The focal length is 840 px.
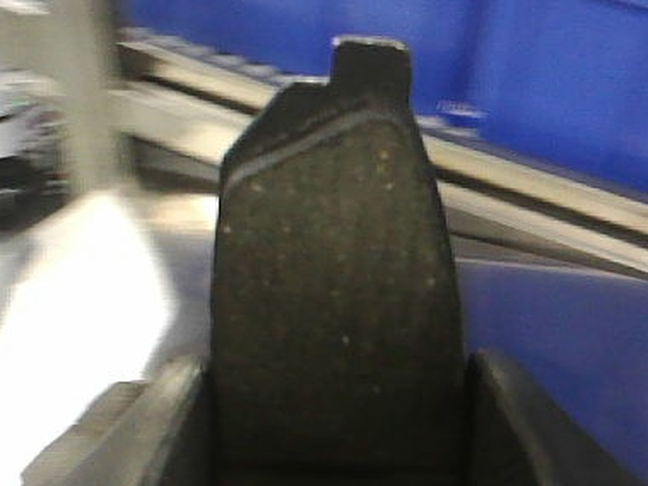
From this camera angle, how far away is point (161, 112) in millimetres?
761

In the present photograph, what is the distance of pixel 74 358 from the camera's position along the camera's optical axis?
0.548 m

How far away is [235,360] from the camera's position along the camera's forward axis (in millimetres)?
114

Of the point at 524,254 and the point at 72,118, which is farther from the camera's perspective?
the point at 72,118

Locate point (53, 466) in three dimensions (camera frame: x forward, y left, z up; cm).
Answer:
(45.3, 14.1, -11.7)

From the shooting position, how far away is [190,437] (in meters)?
0.106

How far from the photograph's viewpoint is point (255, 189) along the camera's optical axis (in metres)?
0.115

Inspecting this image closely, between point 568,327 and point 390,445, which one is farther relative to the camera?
point 568,327

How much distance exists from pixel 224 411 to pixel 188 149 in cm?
66.8

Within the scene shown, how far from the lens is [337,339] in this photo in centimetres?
11.4

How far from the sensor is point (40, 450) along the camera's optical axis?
478 mm

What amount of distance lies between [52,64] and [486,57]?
1.277 ft

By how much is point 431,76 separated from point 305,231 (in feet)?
2.266

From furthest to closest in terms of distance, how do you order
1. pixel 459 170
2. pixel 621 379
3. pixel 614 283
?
1. pixel 459 170
2. pixel 614 283
3. pixel 621 379

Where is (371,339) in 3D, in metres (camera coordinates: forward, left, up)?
(0.114, -0.006, -0.013)

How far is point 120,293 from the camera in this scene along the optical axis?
0.610m

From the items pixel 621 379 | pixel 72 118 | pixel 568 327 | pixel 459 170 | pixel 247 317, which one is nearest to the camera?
pixel 247 317

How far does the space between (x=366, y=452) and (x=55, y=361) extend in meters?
0.466

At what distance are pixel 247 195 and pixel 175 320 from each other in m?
0.479

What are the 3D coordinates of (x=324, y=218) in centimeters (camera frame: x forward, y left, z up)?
(11.5, 0.0, 0.3)

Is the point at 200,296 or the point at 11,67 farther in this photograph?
the point at 11,67

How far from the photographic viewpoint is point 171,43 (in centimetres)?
87.8
